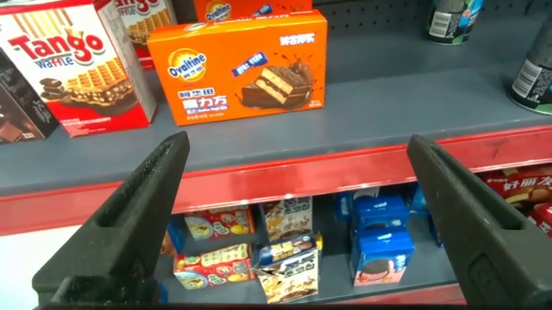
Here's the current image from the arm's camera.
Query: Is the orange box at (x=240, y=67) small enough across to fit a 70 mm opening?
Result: no
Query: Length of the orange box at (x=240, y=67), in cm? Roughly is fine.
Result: 17 cm
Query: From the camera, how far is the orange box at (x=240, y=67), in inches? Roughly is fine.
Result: 11 in
